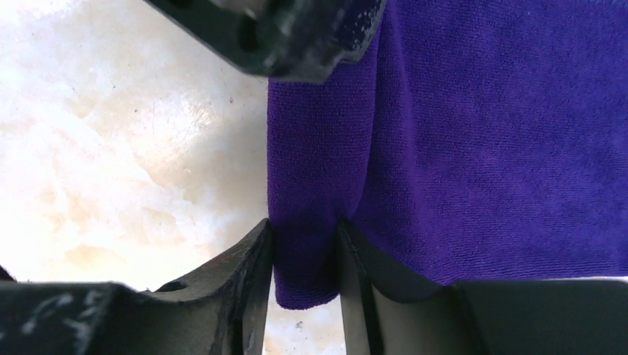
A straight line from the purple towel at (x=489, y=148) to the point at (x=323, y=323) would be 12.2 centimeters long.
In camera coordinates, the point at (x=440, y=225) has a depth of 15.2 centimeters.
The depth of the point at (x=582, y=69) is 14.6 centimeters.
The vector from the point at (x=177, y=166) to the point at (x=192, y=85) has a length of 3.4 centimeters.
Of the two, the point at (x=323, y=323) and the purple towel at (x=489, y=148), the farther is the point at (x=323, y=323).
